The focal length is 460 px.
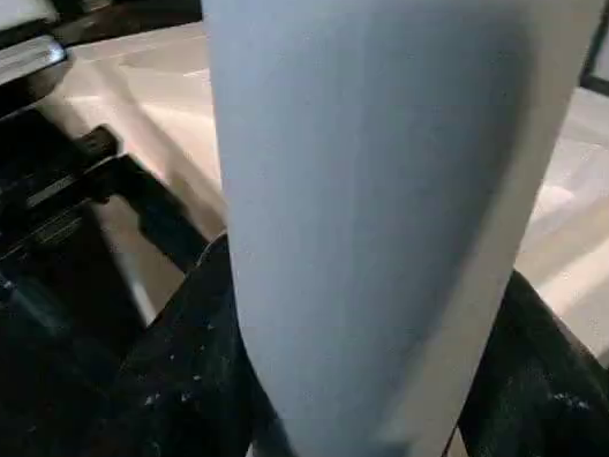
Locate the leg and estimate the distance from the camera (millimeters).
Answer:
(392, 203), 47 millimeters

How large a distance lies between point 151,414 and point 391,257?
3.4 centimetres

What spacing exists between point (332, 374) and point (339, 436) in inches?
0.57

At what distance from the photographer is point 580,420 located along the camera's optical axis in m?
0.056

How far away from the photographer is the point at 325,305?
0.181 ft

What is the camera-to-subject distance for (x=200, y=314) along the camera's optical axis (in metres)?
0.067

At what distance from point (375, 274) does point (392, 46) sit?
2.5cm

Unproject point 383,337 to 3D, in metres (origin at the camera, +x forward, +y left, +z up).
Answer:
(0.057, -0.010, -0.014)

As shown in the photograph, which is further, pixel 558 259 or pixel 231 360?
pixel 558 259

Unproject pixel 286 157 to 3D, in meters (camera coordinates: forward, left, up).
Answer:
(0.047, 0.002, 0.007)

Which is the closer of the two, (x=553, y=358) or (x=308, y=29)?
(x=308, y=29)

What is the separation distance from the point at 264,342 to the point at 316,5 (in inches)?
1.73

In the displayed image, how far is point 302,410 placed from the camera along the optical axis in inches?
2.67

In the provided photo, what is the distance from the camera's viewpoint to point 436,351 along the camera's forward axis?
60 millimetres

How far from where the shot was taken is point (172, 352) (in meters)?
0.061

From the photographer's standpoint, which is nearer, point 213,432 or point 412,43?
point 412,43

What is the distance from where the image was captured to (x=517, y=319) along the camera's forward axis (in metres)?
0.069

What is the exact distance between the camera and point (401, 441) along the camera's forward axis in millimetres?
71
